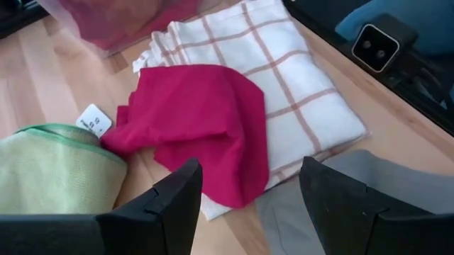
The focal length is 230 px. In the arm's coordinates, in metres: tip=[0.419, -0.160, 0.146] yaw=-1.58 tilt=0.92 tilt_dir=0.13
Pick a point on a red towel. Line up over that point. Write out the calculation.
Red towel: at (199, 120)
Where the gripper would land: (264, 220)
Gap right in the picture ~ -0.045 m
Gap up in the picture ~ 0.069 m
Picture right, in the arm's axes = (cos(yaw), sin(yaw)) = (cos(-1.58), sin(-1.58)) = (-0.009, -1.000)
Picture up, in the arm's axes = (-sin(yaw), cos(yaw)) = (1.000, -0.009)
Move = gap right * picture right + gap up * picture up = -0.045 * (-0.009, -1.000) + 0.069 * (1.000, -0.009) = (0.069, 0.044) m
Goal = tip + move = (0.419, -0.160) + (0.069, 0.044) = (0.488, -0.116) m
Distance to move = sqrt(0.069**2 + 0.044**2) = 0.082 m
Lined up already (within 0.02 m)? 0.082 >= 0.02, so no
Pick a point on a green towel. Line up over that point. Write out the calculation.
Green towel: at (57, 163)
Where the gripper would land: (264, 220)
Gap right in the picture ~ -0.189 m
Gap up in the picture ~ 0.047 m
Picture right, in the arm's axes = (cos(yaw), sin(yaw)) = (cos(-1.58), sin(-1.58)) = (-0.009, -1.000)
Picture up, in the arm's axes = (-sin(yaw), cos(yaw)) = (1.000, -0.009)
Move = gap right * picture right + gap up * picture up = -0.189 * (-0.009, -1.000) + 0.047 * (1.000, -0.009) = (0.049, 0.189) m
Goal = tip + move = (0.419, -0.160) + (0.049, 0.189) = (0.468, 0.029) m
Distance to move = sqrt(0.049**2 + 0.189**2) = 0.195 m
Lined up already (within 0.02 m)? 0.195 >= 0.02, so no
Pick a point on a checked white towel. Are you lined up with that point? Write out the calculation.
Checked white towel: at (284, 78)
Where the gripper would land: (264, 220)
Gap right in the picture ~ 0.037 m
Gap up in the picture ~ 0.151 m
Picture right, in the arm's axes = (cos(yaw), sin(yaw)) = (cos(-1.58), sin(-1.58)) = (-0.009, -1.000)
Picture up, in the arm's axes = (-sin(yaw), cos(yaw)) = (1.000, -0.009)
Move = gap right * picture right + gap up * picture up = 0.037 * (-0.009, -1.000) + 0.151 * (1.000, -0.009) = (0.151, -0.038) m
Goal = tip + move = (0.419, -0.160) + (0.151, -0.038) = (0.570, -0.198) m
Distance to move = sqrt(0.151**2 + (-0.038)**2) = 0.156 m
Lined up (within 0.02 m)? 0.156 >= 0.02, so no
